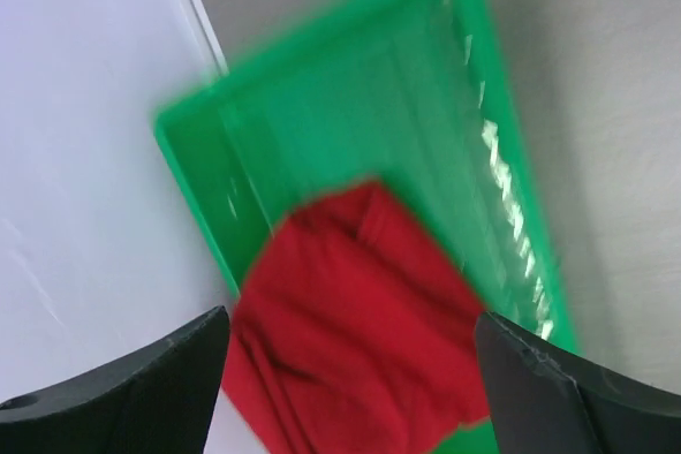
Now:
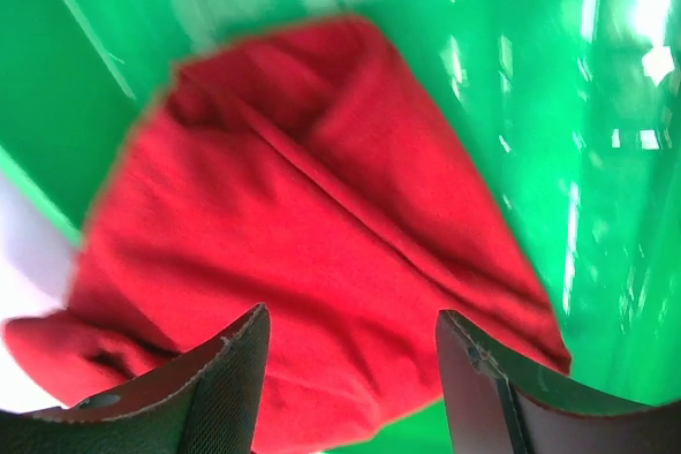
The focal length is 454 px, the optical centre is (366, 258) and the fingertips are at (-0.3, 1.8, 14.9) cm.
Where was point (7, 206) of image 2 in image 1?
[205, 275]
